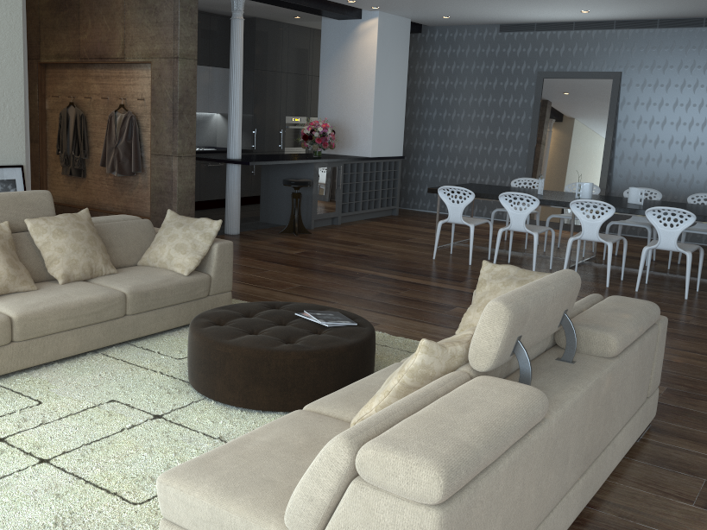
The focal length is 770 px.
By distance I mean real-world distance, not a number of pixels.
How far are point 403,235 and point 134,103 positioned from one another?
383cm

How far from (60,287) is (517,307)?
10.4ft

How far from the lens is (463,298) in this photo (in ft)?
22.1

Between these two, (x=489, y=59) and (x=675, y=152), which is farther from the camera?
(x=489, y=59)

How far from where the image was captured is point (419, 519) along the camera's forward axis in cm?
191

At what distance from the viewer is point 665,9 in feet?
31.8

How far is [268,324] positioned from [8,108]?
3.50 meters

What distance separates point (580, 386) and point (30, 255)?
3.51 m

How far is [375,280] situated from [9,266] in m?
3.58

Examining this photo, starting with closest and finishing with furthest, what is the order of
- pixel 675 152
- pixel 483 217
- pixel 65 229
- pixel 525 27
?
pixel 65 229, pixel 675 152, pixel 525 27, pixel 483 217

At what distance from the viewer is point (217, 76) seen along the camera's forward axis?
12.0 meters

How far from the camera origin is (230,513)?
2260 mm

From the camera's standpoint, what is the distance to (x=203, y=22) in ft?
37.9

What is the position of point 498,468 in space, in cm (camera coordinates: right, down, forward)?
(40, 57, 217)

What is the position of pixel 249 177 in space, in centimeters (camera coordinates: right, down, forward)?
(-169, -143, 1238)

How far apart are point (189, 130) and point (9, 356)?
433 cm

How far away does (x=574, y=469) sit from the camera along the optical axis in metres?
2.84

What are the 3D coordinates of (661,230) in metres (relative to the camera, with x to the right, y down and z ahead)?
(2.84, -0.32, 7.18)

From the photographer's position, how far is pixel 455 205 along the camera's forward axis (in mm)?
8271

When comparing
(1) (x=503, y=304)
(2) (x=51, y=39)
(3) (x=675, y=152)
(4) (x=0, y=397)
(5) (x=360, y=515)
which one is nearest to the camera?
(5) (x=360, y=515)

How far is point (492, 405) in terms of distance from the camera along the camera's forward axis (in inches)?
90.4

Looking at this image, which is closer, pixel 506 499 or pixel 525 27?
pixel 506 499
